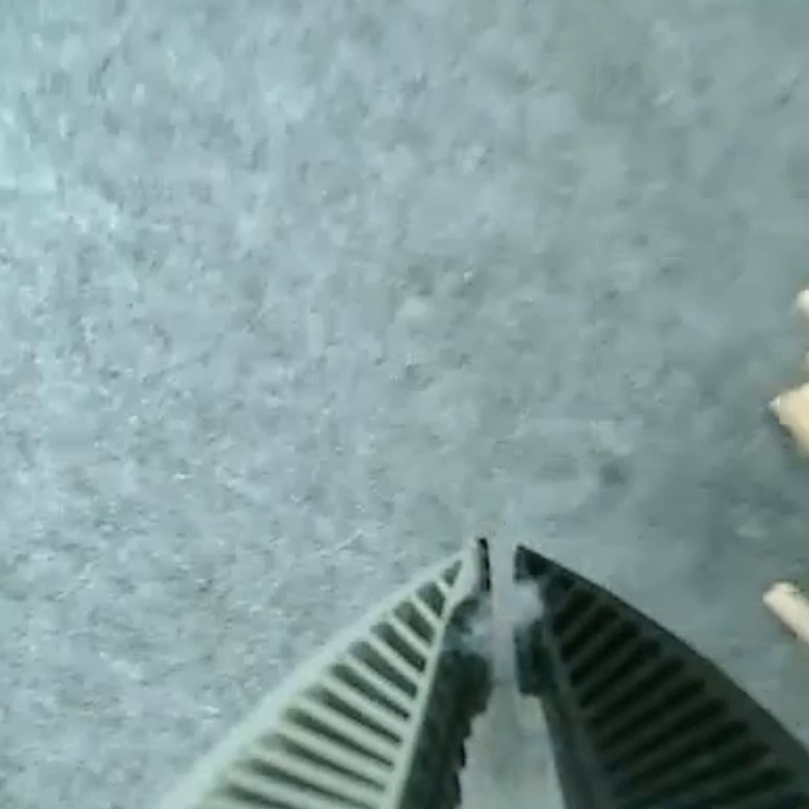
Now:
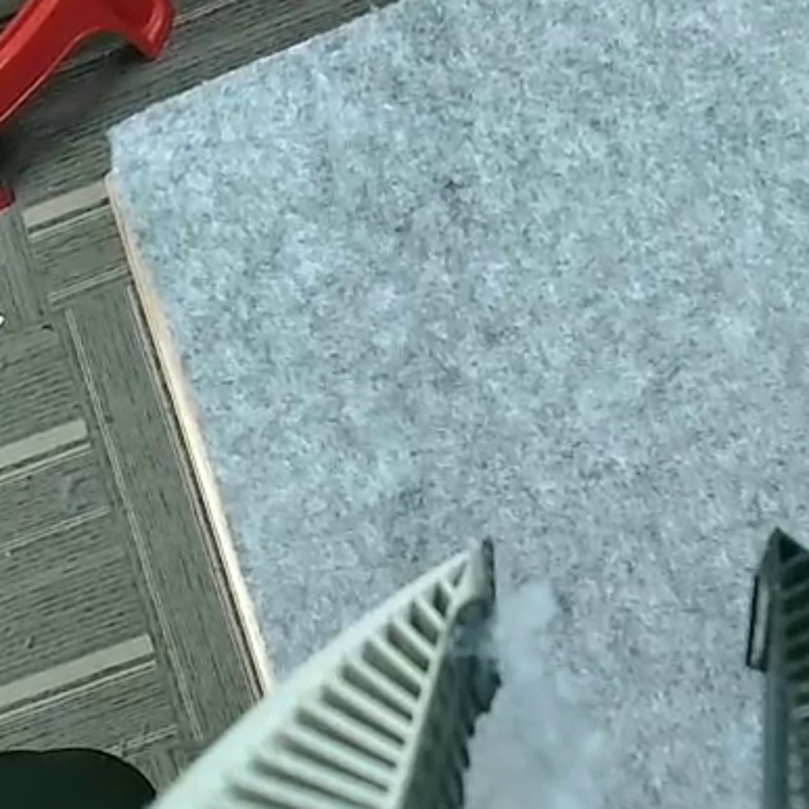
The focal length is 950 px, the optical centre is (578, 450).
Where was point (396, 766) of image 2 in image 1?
on the gripper
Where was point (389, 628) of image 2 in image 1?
on the gripper
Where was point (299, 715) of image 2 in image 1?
on the gripper
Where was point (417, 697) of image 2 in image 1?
on the gripper
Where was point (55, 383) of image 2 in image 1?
out of view
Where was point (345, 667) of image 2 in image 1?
on the gripper
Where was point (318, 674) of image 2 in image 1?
on the gripper
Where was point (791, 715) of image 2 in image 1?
on the gripper
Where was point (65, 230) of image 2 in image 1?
out of view
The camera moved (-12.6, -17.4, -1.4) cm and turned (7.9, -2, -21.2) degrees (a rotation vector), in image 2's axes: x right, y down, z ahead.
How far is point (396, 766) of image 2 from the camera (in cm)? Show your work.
Same point in image 1: it moves with the camera, so can't triangulate
Estimated depth ≈ 9.5 cm
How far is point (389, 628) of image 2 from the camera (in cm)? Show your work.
Same point in image 1: it moves with the camera, so can't triangulate
Estimated depth ≈ 11.2 cm
